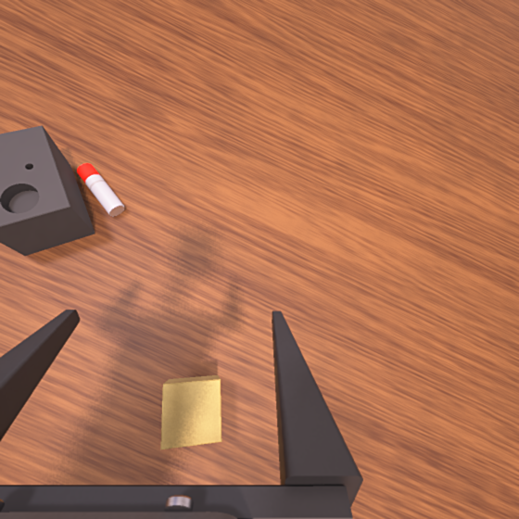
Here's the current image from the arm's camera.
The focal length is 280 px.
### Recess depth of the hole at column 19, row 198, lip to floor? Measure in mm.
9

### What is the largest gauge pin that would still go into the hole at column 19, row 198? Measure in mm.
23

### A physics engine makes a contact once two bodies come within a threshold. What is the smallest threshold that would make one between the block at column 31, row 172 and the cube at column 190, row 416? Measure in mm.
137

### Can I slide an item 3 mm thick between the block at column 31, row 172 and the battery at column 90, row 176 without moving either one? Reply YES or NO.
YES

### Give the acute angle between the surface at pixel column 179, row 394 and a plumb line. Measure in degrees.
90

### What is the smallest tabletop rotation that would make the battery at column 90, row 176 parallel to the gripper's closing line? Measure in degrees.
49

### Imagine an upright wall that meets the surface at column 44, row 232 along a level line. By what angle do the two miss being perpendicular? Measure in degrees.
90

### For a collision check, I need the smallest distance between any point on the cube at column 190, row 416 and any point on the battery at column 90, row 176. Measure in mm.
145

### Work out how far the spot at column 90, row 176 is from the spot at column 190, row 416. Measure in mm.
208

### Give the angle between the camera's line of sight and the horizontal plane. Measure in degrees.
69

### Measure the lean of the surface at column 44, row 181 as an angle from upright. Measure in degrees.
90

